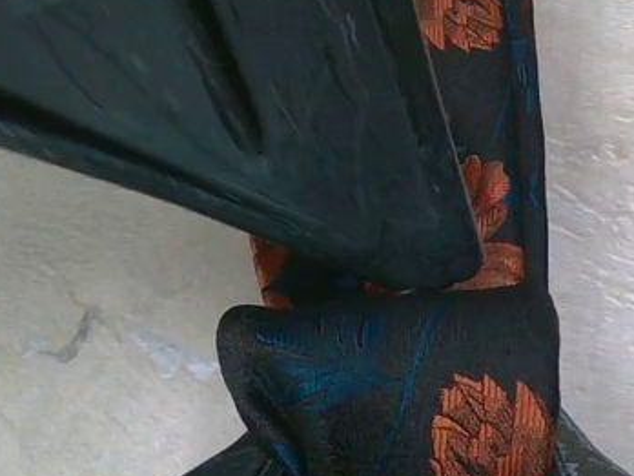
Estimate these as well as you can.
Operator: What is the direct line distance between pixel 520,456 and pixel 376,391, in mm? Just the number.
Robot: 21
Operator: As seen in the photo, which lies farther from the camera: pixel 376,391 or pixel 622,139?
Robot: pixel 622,139
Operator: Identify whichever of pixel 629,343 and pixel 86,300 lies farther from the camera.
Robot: pixel 86,300
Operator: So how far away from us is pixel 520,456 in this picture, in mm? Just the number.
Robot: 100
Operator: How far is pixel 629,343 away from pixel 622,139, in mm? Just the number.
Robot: 44
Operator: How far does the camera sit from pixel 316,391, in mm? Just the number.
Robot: 106
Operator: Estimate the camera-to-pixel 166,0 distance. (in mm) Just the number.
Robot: 90
